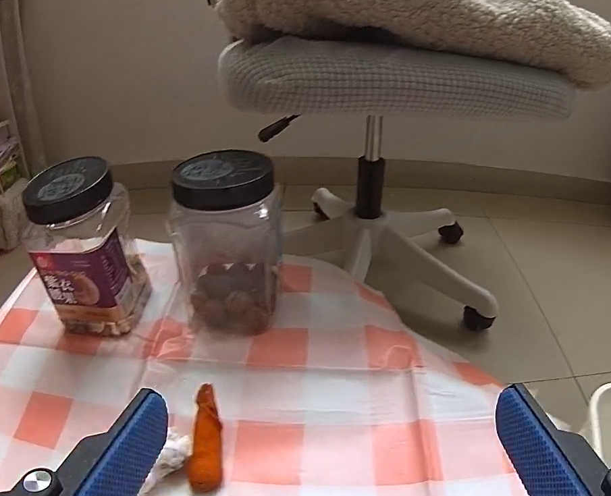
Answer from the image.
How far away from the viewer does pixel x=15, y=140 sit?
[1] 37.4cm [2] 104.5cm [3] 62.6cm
[2]
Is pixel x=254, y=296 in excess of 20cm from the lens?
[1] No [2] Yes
[2]
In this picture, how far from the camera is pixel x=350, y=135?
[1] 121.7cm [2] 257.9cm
[1]
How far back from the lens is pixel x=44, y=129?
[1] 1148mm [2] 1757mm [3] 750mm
[1]
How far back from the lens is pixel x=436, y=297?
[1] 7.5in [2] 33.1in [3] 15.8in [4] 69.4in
[2]
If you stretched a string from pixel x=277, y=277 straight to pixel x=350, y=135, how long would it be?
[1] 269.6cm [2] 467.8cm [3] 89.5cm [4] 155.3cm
[3]
